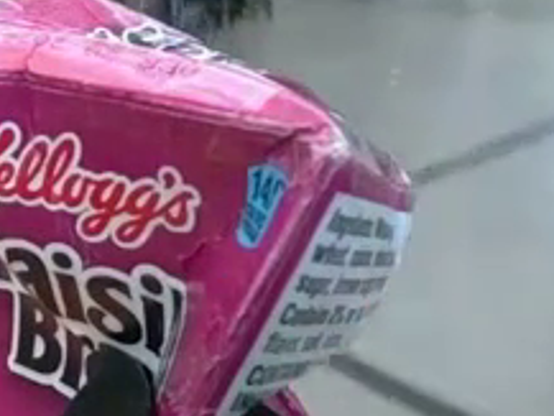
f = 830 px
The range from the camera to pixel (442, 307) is 7 feet.
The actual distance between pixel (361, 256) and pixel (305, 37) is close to 15 feet.
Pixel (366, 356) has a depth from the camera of 7 feet.
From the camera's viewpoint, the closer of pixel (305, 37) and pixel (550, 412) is pixel (550, 412).
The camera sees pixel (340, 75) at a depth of 13 feet.
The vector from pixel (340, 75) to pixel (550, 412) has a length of 8 feet.
